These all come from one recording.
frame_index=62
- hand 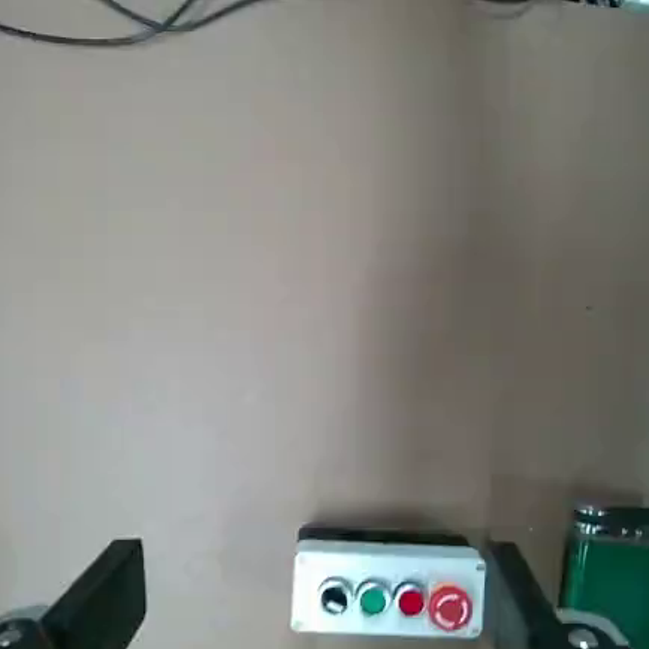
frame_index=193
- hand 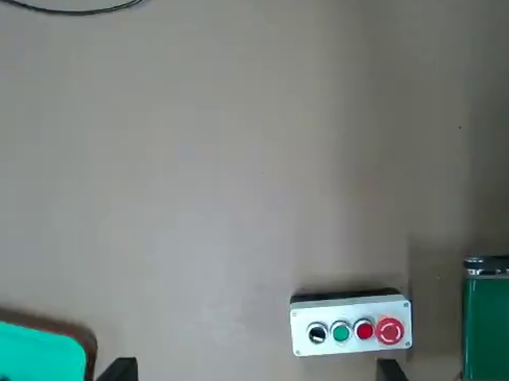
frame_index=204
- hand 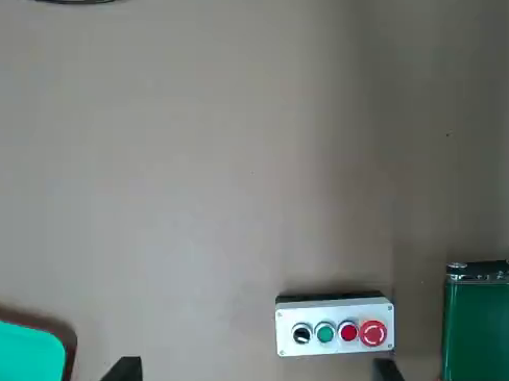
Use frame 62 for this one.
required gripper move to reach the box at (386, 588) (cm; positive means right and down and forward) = +4, +19, +33
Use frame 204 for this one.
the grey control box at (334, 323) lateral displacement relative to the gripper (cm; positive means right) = +8
